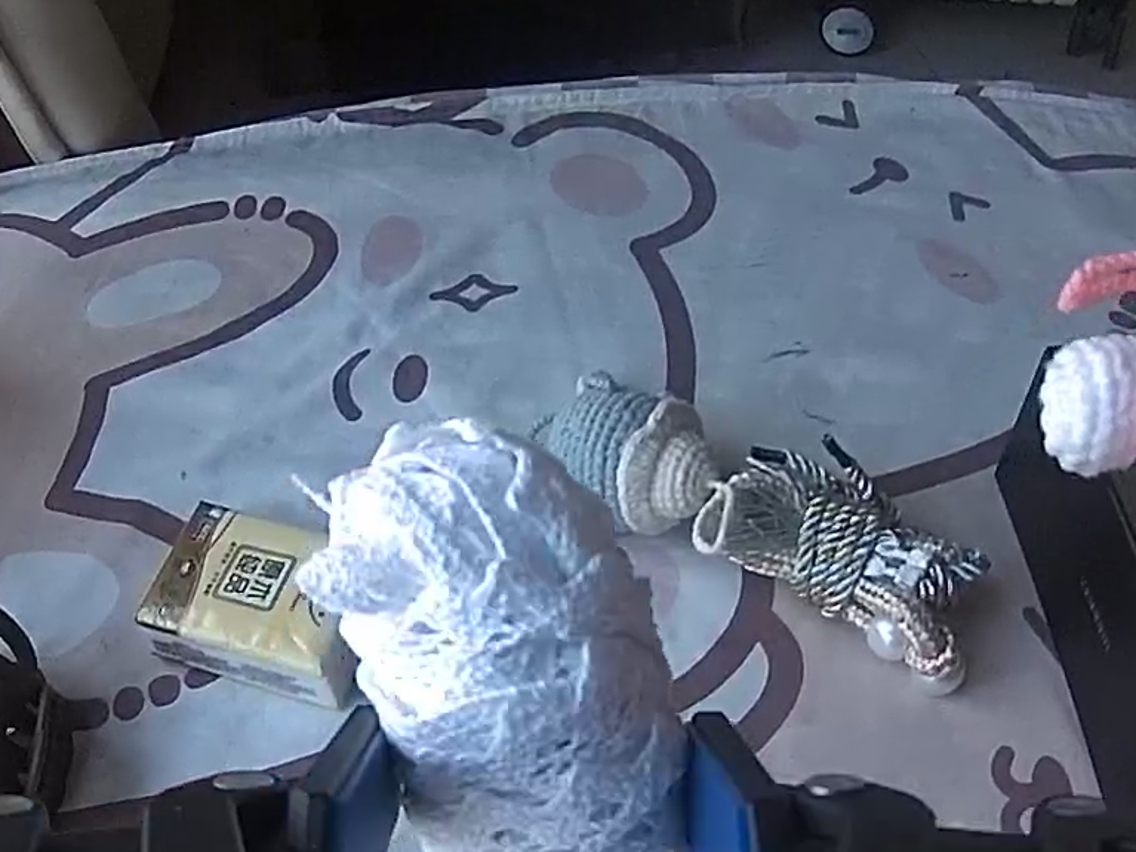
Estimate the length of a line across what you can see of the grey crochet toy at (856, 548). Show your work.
Real span ≈ 8.3 cm
Opposite edges: (733, 474), (950, 604)
Apparent span = √((950 - 733)² + (604 - 474)²) = 253 px
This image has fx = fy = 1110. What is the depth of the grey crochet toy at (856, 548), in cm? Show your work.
Depth = focal length × real span / apparent span = 1110 × 8.3 / 253 = 36.4 cm
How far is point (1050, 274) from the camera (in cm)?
47.7
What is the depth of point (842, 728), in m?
0.341
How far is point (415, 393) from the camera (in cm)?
44.1
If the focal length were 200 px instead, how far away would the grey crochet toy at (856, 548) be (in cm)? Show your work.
Depth = focal length × real span / apparent span = 200 × 8.3 / 253 = 6.6 cm
